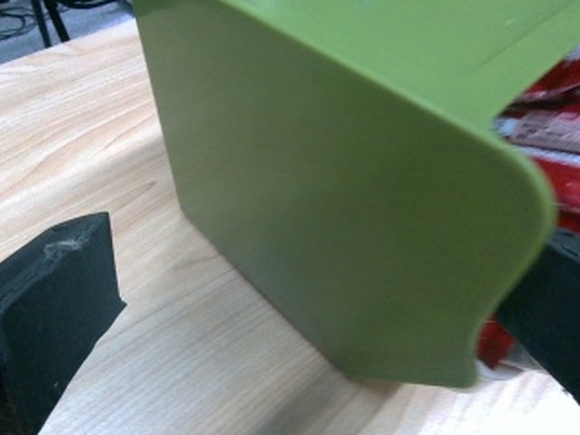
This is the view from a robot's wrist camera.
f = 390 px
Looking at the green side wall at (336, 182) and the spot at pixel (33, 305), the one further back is the green side wall at (336, 182).
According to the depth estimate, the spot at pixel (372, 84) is 7.7 centimetres from the camera.
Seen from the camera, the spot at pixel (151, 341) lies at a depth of 17.1 centimetres.
